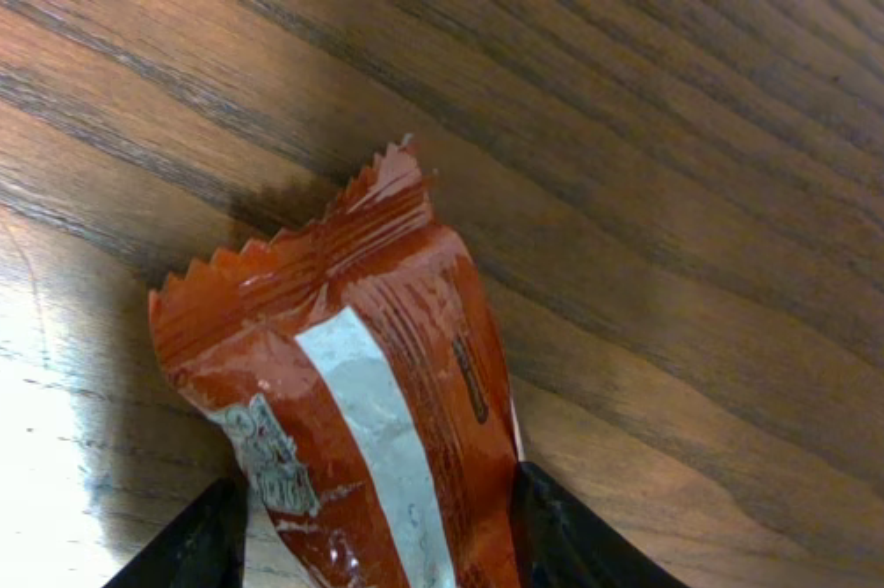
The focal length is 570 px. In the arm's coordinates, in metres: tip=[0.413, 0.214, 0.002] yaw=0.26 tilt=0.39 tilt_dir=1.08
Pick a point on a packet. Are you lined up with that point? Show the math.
Packet: at (327, 348)
Going straight down, the gripper lands at: (359, 522)
Error right in the picture ~ -0.008 m
Error up in the picture ~ 0.032 m
Picture right, in the arm's axes = (cos(yaw), sin(yaw)) = (cos(0.26), sin(0.26)) = (0.966, 0.257)
Picture up, in the arm's axes = (-sin(yaw), cos(yaw)) = (-0.257, 0.966)
Move = error right * picture right + error up * picture up = -0.008 * (0.966, 0.257) + 0.032 * (-0.257, 0.966) = (-0.016, 0.029) m
New position = tip + move = (0.413, 0.214) + (-0.016, 0.029) = (0.397, 0.243) m
Distance to move = sqrt((-0.016)**2 + 0.029**2) = 0.033 m
Lined up (within 0.02 m)? 0.033 >= 0.02, so no
